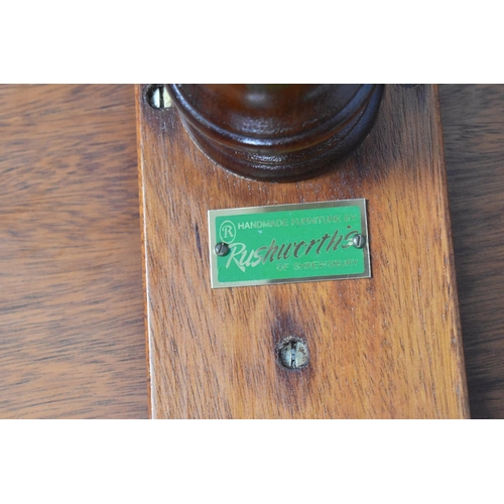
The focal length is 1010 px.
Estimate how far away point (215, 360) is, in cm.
29.7
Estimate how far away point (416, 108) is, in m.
0.300
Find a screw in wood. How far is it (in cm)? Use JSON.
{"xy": [293, 353], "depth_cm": 29.5}
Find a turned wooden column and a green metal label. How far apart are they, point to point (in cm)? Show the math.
Turned wooden column: pixel (277, 124), depth ≈ 25.0 cm
Green metal label: pixel (289, 244), depth ≈ 29.9 cm
Gap in the image plane ≈ 3.0 cm
Depth gap = 29.9 - 25.0 = 4.9 cm
Total distance = sqrt(gap in the image plane^2 + depth gap^2) = sqrt(3.0^2 + 4.9^2) = 5.7 cm
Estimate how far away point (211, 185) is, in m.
0.303
